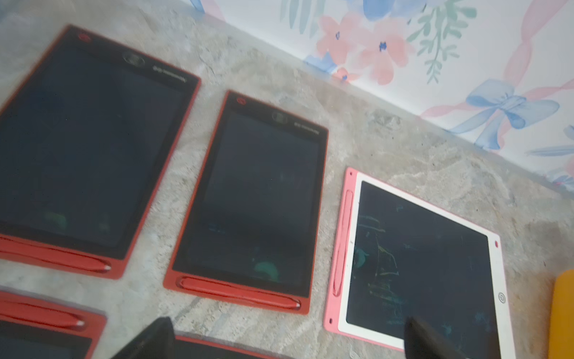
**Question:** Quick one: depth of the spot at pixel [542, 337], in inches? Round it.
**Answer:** Approximately 13 inches.

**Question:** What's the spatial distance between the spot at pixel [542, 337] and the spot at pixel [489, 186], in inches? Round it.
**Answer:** 9 inches

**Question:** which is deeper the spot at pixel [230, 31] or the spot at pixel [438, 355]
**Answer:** It's the spot at pixel [230, 31].

